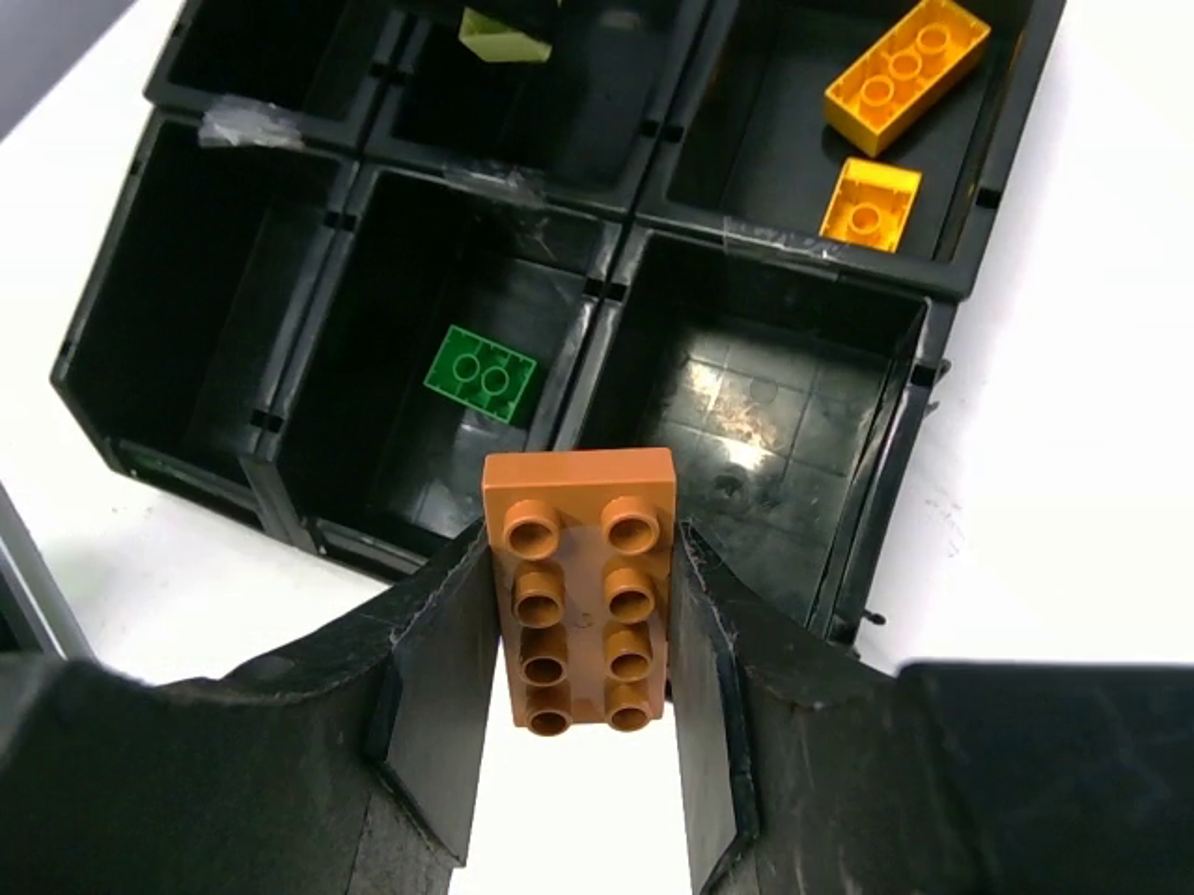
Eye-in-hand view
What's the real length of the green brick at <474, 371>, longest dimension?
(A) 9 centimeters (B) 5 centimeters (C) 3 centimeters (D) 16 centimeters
B
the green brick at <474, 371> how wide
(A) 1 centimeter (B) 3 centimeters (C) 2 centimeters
B
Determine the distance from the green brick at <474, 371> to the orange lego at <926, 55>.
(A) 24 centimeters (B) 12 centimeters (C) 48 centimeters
A
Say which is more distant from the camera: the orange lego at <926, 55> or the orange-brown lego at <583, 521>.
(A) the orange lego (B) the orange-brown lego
A
